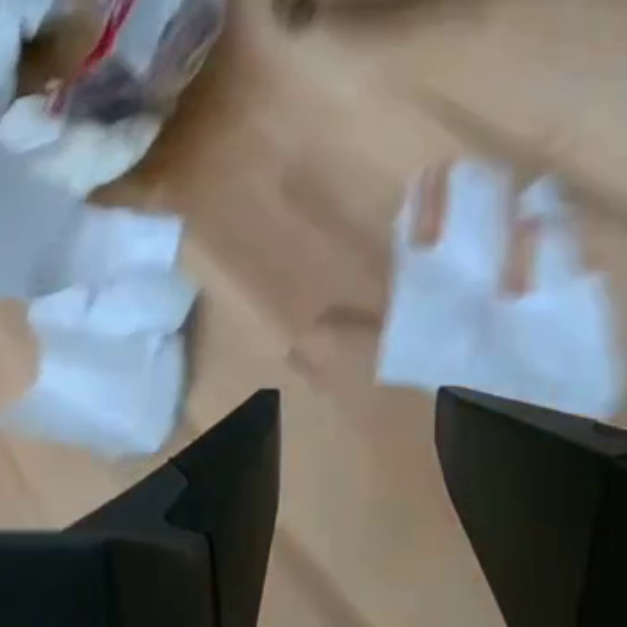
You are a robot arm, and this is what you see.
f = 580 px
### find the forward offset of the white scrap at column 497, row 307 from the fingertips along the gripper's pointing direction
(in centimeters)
That'd be 8.2 cm.

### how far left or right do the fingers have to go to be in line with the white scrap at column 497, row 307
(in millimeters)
About 54 mm right, I think.

